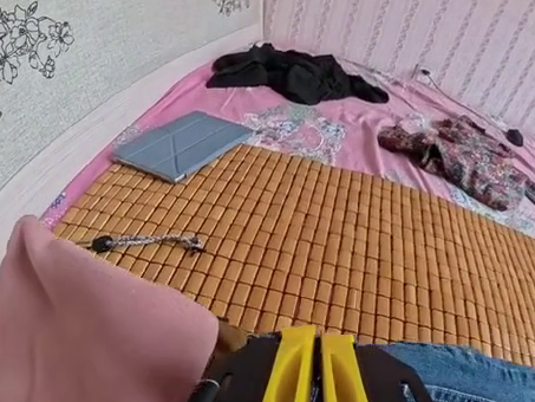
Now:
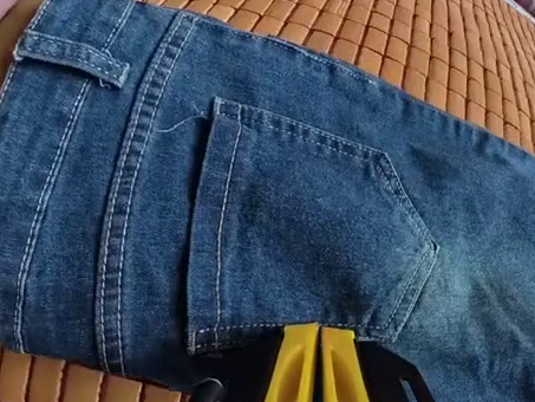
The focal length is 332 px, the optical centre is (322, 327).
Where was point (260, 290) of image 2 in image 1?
out of view
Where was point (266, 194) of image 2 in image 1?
out of view
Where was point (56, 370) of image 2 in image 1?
out of view
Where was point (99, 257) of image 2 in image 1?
out of view
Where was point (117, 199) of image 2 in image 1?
out of view
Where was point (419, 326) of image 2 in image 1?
out of view
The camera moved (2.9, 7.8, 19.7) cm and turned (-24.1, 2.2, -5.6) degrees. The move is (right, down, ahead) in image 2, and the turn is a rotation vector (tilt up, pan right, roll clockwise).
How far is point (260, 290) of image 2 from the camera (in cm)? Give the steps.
In image 1: out of view, so can't triangulate
Estimated depth ≈ 16.5 cm
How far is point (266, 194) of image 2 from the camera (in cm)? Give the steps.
In image 1: out of view, so can't triangulate
Estimated depth ≈ 17.0 cm
